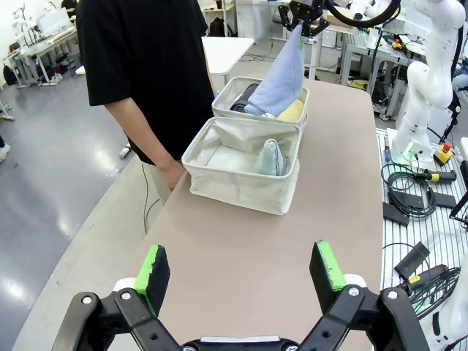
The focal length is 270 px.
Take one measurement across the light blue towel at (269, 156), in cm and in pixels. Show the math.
Real size ≈ 6.1 cm
Edges: (259, 155), (284, 159)
Size in the image = √((284 - 259)² + (159 - 155)²) = 25 px
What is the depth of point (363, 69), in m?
2.508
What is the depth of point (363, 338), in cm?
44.8
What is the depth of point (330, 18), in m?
1.780
